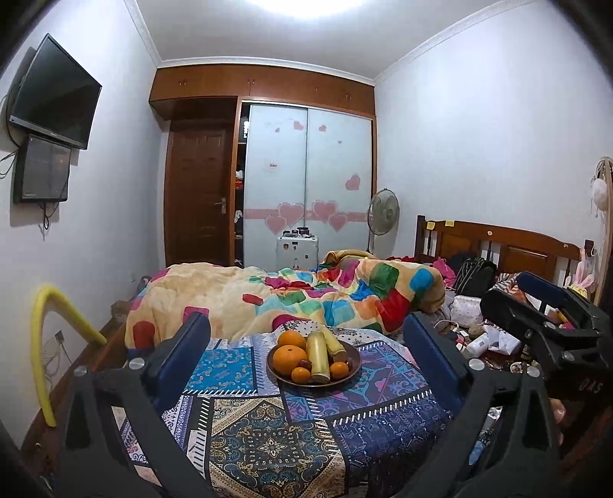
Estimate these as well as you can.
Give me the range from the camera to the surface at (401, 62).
67.9 in from the camera.

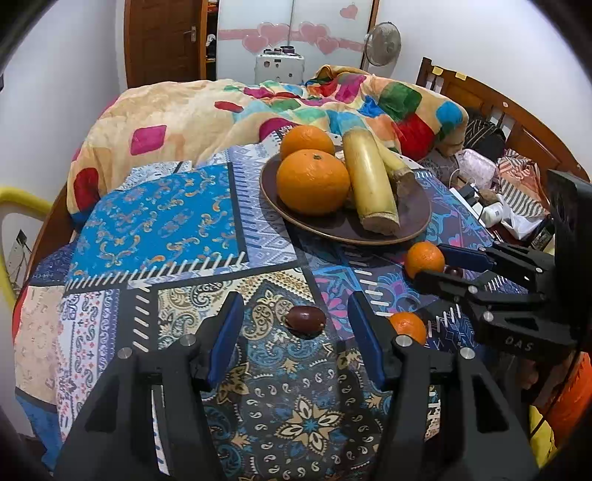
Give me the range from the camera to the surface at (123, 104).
17.0 in from the camera.

